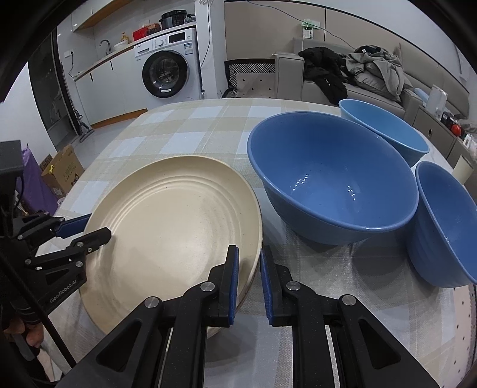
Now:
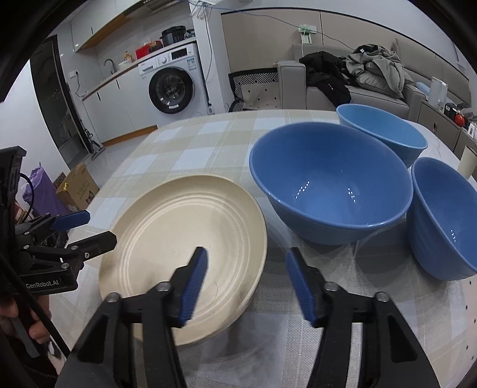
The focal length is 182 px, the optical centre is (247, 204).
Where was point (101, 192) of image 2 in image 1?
[84, 175]
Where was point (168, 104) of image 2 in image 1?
[161, 88]
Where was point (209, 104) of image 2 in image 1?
[202, 91]
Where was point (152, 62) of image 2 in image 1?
[148, 44]
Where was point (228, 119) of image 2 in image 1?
[222, 105]
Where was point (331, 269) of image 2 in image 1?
[326, 269]
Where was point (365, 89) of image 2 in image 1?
[362, 88]
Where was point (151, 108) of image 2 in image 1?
[143, 91]
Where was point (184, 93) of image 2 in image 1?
[178, 78]
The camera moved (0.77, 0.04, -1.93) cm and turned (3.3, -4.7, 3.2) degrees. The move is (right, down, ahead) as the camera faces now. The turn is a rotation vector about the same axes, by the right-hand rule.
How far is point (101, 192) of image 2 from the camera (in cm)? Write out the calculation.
Same point in image 1: (84, 175)
Lens distortion: too large to triangulate
Depth ≈ 33.1 cm
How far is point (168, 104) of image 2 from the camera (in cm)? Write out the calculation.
Same point in image 1: (161, 88)
Lens distortion: too large to triangulate
Depth ≈ 155.9 cm
